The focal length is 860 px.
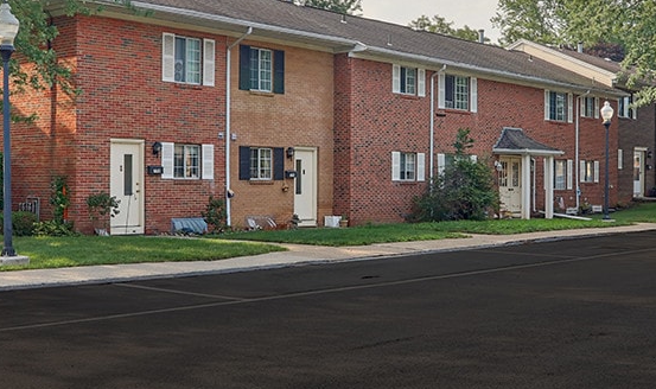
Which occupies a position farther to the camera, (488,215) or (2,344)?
(488,215)

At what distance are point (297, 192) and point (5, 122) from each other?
1188cm

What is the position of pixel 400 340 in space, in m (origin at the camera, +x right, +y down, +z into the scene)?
(0.72, 1.45, 8.51)

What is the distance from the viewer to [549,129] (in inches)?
1419

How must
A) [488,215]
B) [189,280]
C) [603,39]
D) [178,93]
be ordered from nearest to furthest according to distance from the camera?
[189,280], [178,93], [488,215], [603,39]

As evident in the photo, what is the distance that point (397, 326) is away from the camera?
9.36 metres

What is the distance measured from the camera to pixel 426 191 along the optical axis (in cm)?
2974

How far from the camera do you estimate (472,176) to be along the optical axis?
2961 centimetres

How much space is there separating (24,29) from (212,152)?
6.26m

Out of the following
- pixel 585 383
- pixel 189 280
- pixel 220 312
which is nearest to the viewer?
pixel 585 383

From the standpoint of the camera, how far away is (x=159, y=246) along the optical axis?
18411 millimetres

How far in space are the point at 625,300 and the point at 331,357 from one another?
508 cm

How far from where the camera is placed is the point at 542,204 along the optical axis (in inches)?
1370

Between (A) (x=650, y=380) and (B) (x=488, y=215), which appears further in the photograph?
(B) (x=488, y=215)

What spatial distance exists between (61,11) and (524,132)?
1922 centimetres

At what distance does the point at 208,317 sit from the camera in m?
10.2

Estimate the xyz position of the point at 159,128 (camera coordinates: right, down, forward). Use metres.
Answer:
(-4.37, -1.73, 23.12)

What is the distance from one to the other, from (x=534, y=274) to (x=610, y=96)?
2785cm

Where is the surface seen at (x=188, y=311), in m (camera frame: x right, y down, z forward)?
(-1.68, 1.42, 10.75)

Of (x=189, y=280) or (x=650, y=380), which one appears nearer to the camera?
(x=650, y=380)

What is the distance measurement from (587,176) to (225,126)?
20.2m

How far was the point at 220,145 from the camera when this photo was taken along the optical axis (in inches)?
962

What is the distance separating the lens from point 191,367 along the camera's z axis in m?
7.48
